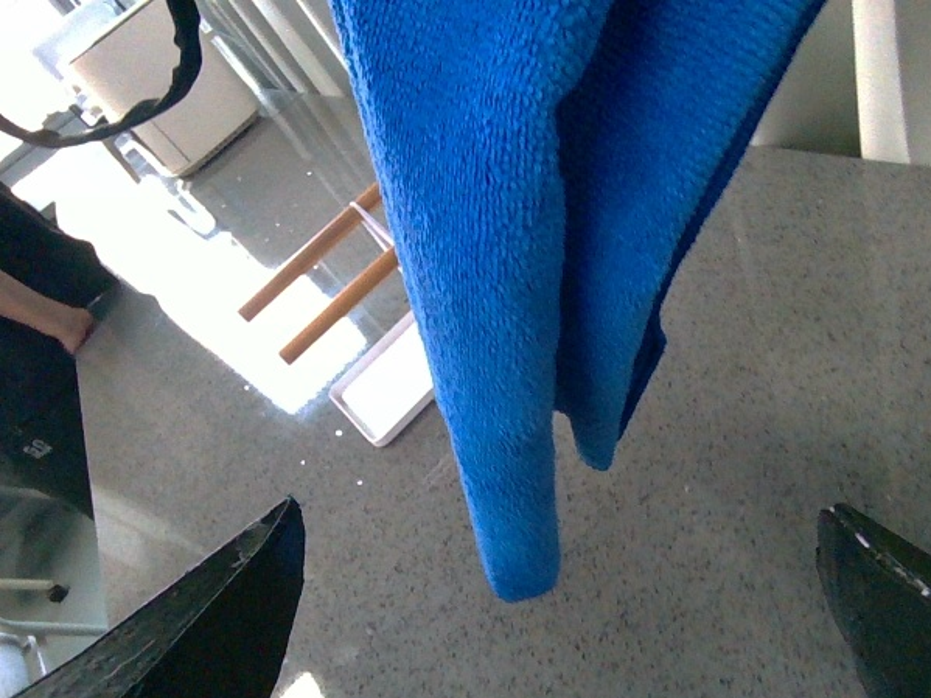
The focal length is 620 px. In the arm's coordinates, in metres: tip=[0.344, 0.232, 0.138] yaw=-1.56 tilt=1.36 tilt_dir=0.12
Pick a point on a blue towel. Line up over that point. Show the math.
Blue towel: pixel (557, 140)
Going straight down, the gripper lands: below the image
Gap right in the image: about 0.022 m
Gap up in the image: about 0.038 m
Image right, in the arm's axes = (cos(yaw), sin(yaw)) = (cos(-1.56), sin(-1.56)) = (0.011, -1.000)
Image up, in the arm's axes = (-sin(yaw), cos(yaw)) = (1.000, 0.011)
Move = gap right * image right + gap up * image up = 0.022 * (0.011, -1.000) + 0.038 * (1.000, 0.011) = (0.038, -0.022) m
New position = tip + move = (0.344, 0.232) + (0.038, -0.022) = (0.382, 0.210) m
Distance to move = sqrt(0.038^2 + (-0.022)^2) = 0.044 m
Lined up to begin with (within 0.02 m)? 0.044 >= 0.02, so no
